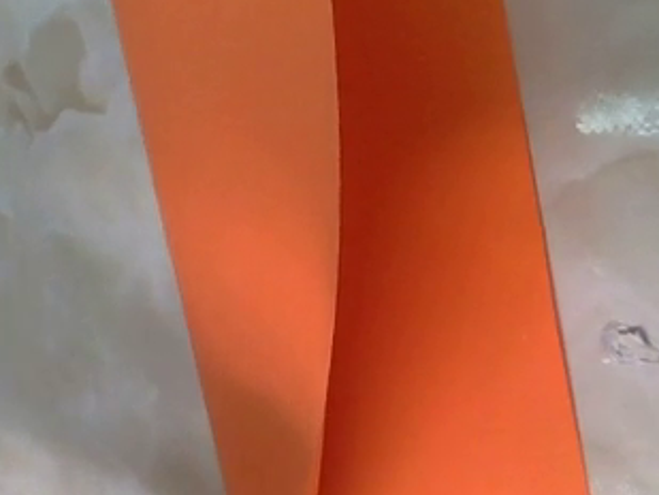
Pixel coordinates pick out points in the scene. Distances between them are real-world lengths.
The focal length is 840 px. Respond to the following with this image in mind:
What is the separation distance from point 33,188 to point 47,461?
0.298ft

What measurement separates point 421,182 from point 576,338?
0.04 meters

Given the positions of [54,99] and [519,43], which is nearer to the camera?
[519,43]

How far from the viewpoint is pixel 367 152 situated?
6.43 inches

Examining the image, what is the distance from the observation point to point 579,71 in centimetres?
13.6

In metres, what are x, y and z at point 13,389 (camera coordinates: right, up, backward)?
(-0.105, -0.047, -0.268)

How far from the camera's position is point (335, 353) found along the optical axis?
17.8 cm

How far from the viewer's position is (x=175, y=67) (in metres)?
0.19

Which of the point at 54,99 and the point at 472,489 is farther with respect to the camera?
the point at 54,99

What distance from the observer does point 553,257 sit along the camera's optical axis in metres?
0.14

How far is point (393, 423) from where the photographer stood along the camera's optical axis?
0.17 meters

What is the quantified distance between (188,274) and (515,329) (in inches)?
3.34

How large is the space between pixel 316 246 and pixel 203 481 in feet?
0.26

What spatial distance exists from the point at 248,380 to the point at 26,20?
0.377ft

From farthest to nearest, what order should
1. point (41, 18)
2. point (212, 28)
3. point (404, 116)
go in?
1. point (41, 18)
2. point (212, 28)
3. point (404, 116)

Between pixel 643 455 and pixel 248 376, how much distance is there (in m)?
0.09

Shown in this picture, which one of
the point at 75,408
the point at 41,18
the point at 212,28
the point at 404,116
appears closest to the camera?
the point at 404,116

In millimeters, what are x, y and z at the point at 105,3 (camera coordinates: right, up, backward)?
(-54, 59, -202)

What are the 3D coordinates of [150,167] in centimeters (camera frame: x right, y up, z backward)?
(-4.4, 1.9, -20.4)

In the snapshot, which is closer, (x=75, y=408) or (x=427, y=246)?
(x=427, y=246)

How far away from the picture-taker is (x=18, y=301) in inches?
10.04

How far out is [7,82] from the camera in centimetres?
23.5

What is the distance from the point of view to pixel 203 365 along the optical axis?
20.5 cm
